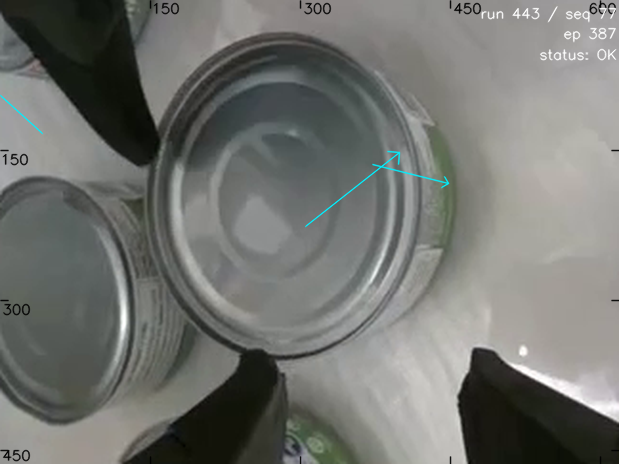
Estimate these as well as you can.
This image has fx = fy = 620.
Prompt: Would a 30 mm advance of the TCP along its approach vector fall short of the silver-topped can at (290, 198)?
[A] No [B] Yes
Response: B

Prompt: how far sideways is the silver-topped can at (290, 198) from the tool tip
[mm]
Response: left by 16 mm

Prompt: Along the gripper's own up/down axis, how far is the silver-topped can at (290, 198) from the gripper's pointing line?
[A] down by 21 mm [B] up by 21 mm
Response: B

